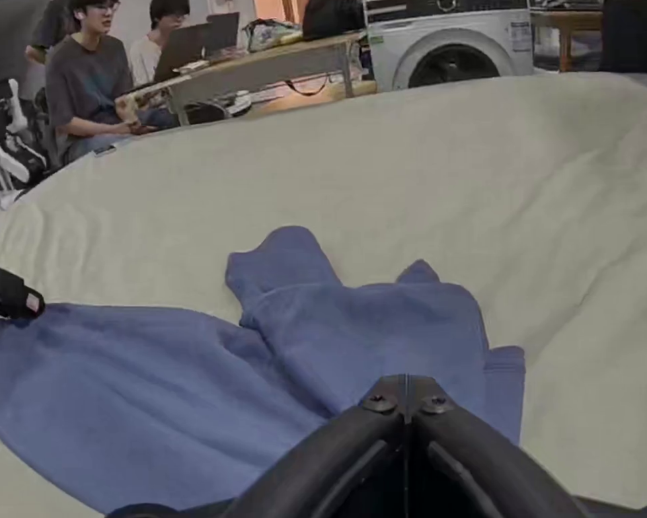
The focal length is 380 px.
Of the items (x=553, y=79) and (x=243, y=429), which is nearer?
(x=243, y=429)

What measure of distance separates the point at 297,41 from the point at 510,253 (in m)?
1.315

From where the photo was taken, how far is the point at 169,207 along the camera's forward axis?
0.589 meters

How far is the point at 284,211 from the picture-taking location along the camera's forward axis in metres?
0.474

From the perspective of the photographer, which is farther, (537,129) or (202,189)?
(202,189)

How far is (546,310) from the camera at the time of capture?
0.239 m

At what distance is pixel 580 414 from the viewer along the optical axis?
17.2cm

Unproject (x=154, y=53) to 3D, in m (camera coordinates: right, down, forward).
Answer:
(-0.957, -1.040, 1.747)

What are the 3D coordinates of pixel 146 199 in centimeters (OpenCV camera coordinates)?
(-32.6, -9.8, 65.4)

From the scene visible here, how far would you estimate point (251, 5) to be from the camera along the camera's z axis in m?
5.398

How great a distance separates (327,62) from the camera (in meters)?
1.255

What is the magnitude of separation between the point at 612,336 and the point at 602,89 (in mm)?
774

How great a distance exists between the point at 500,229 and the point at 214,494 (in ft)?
1.024

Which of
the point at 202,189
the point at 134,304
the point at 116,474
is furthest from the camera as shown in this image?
the point at 202,189

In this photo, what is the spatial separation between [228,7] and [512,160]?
6599 mm

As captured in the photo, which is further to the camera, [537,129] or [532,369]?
[537,129]

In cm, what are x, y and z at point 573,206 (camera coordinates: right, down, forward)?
(24.8, -4.9, 32.3)

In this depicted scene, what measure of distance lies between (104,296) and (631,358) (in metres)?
0.504

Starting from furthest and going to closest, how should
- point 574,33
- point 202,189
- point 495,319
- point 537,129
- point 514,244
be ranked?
point 574,33 → point 202,189 → point 537,129 → point 514,244 → point 495,319

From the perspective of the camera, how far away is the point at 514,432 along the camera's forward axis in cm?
17.0

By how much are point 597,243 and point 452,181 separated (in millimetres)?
200

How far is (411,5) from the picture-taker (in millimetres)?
1077

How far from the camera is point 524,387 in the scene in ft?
0.635
